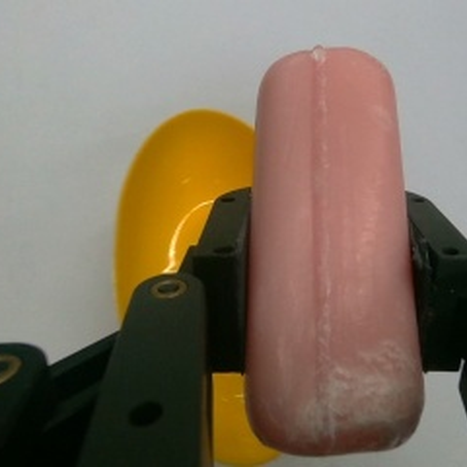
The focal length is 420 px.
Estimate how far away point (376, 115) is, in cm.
9.2
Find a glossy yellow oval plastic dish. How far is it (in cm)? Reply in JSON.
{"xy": [193, 160], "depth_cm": 17.2}
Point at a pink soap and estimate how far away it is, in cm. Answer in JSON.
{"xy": [333, 355], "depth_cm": 7.5}
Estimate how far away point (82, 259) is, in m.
0.194
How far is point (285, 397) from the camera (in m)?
0.074
